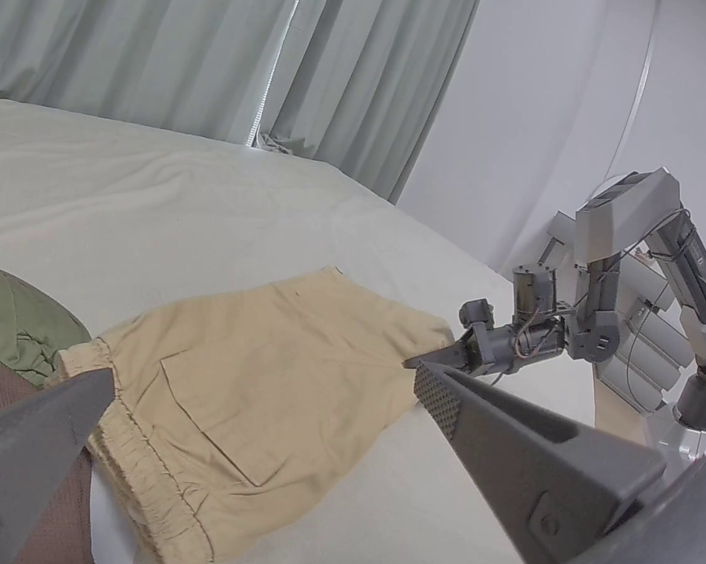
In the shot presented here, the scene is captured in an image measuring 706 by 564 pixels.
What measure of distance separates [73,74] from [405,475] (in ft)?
4.091

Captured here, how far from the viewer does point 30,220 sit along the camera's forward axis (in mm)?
272

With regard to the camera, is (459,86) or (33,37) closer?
(33,37)

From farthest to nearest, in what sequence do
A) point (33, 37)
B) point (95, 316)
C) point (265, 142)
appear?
1. point (265, 142)
2. point (33, 37)
3. point (95, 316)

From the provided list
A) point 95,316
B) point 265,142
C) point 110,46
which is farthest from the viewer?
point 265,142

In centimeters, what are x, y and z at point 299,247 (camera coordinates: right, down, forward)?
(-10.2, -6.7, 62.6)

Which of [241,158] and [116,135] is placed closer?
[116,135]

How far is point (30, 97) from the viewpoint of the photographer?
541 mm

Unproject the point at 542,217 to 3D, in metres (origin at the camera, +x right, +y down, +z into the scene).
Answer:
(1.333, -0.384, 2.158)

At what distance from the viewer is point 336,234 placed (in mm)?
793

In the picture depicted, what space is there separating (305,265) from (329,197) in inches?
21.67

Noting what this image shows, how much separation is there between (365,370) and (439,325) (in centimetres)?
20.9

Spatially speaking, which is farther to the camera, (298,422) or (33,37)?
(33,37)

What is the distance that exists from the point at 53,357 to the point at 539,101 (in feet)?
8.449

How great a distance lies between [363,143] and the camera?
181.1cm

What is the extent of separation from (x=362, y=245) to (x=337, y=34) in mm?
1069

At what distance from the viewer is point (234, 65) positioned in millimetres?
1004

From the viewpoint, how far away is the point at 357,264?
68.6cm

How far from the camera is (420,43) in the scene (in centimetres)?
162.2

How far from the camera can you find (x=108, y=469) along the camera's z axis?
0.149 metres

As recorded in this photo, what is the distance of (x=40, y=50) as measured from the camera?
46.8 cm

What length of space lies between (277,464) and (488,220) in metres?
2.310

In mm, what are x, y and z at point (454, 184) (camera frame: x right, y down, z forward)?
(730, -644, 2219)
